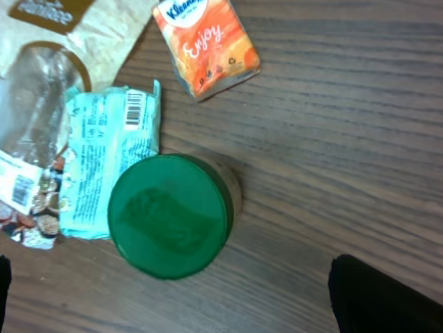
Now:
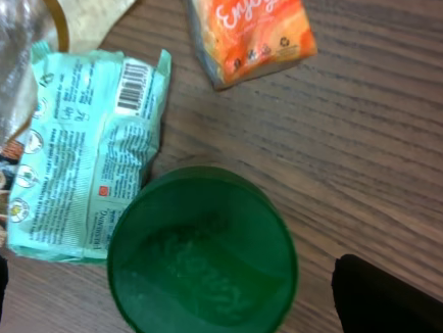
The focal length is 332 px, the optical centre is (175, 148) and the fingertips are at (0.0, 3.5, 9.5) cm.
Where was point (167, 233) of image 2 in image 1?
[142, 196]
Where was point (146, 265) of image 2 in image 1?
[131, 218]
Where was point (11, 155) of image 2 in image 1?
[59, 167]
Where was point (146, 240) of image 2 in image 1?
[129, 202]
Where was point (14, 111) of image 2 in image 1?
[59, 137]
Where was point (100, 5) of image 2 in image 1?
[109, 56]
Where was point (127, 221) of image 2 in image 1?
[116, 190]
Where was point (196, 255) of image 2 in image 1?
[161, 209]
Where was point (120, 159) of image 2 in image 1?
[130, 161]
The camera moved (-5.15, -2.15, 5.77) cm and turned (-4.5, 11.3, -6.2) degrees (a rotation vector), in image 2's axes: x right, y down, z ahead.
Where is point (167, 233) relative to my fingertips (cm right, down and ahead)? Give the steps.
Match in image 1: (142, 196)
Lens distortion: small
Without the rotation = (142, 196) rotated by (4.5, -11.3, 6.2) degrees = (70, 163)
Disparity in x = 70 - 167 = -97 px
Pixels from centre = 70 - 175 = -105 px
Depth = (focal length * move right - pixels from centre * move ahead) / disparity = (332 * (-5.15) - (-105) * 5.77) / (-97) = (-1709.8 - (-605.85)) / (-97) = -1103.95 / (-97) = 11.4 cm
Right of the camera = (x - centre x) * depth / focal length = (167 - 175) * 11.4 / 332 = -0.3 cm
Down from the camera = (y - centre y) * depth / focal length = (233 - 148) * 11.4 / 332 = 2.9 cm
From the fingertips = (right, down, depth) - fingertips = (-0.3, 2.9, 11.4) - (0.0, 3.5, 9.5) = (-0.3, -0.6, 1.9) cm
Is that point where the fingertips would close? no
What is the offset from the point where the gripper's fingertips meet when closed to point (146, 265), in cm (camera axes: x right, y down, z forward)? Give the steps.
Match in image 1: (131, 218)
Lens distortion: small
Without the rotation = (131, 218) rotated by (4.5, -11.3, 6.2) degrees = (56, 185)
Disparity in x = 56 - 146 = -90 px
Pixels from centre = 56 - 175 = -119 px
Depth = (focal length * move right - pixels from centre * move ahead) / disparity = (332 * (-5.15) - (-119) * 5.77) / (-90) = (-1709.8 - (-686.63)) / (-90) = -1023.17 / (-90) = 11.4 cm
Right of the camera = (x - centre x) * depth / focal length = (146 - 175) * 11.4 / 332 = -1.0 cm
Down from the camera = (y - centre y) * depth / focal length = (265 - 148) * 11.4 / 332 = 4.0 cm
From the fingertips = (right, down, depth) - fingertips = (-1.0, 4.0, 11.4) - (0.0, 3.5, 9.5) = (-1.0, 0.5, 1.9) cm
Is that point where the fingertips would close? maybe
